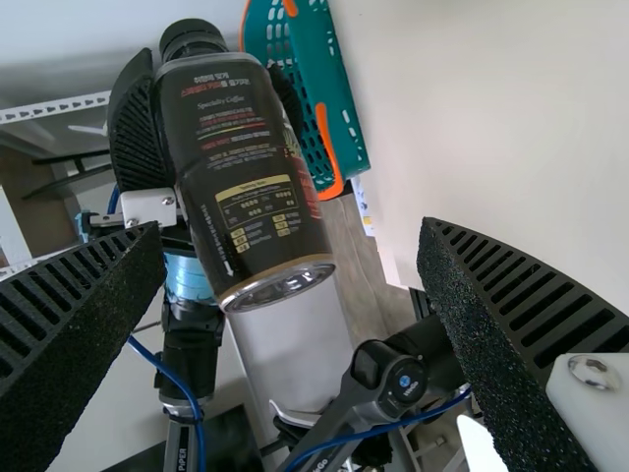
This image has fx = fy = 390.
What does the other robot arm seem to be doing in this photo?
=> It seems to be holding up a dark coffee bottle, perhaps to pass it to the gripper with the camera.
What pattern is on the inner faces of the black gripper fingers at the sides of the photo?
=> Parallel ridges with slots
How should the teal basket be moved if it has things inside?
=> Keep it level and upright
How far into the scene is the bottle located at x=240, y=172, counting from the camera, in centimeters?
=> Approximately 16.7 centimetres
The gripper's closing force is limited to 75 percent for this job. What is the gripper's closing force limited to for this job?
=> The closing force is limited to 75 percent.
